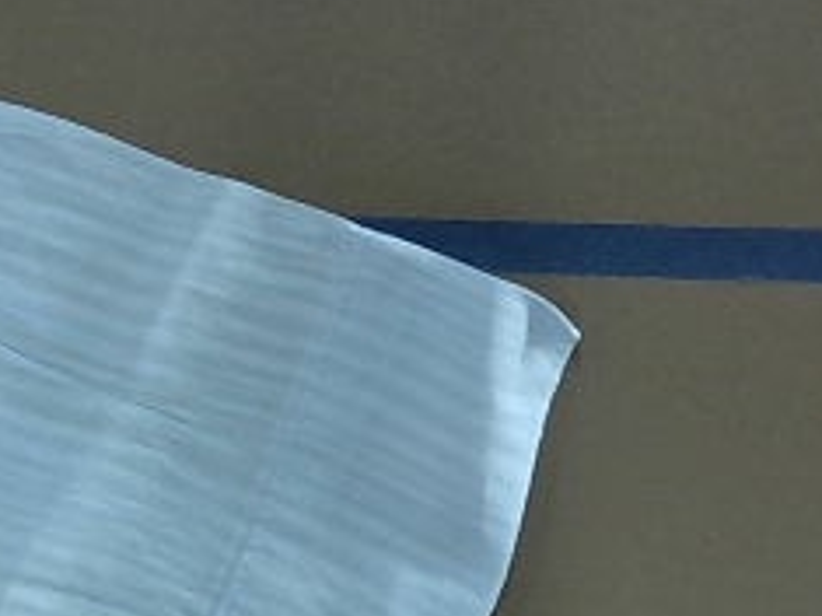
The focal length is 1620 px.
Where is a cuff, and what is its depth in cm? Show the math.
Location: (348, 505)
Endpoints: (257, 507), (494, 603)
Size in pixels = √((494 − 257)² + (603 − 507)²) = 256 px
Actual size ≈ 5.0 cm
Depth = focal length × actual size / size in pixels = 1620 × 5.0 / 256 = 31.6 cm
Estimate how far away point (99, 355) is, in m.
0.320
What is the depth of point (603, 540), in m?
0.315
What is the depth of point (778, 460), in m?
0.311
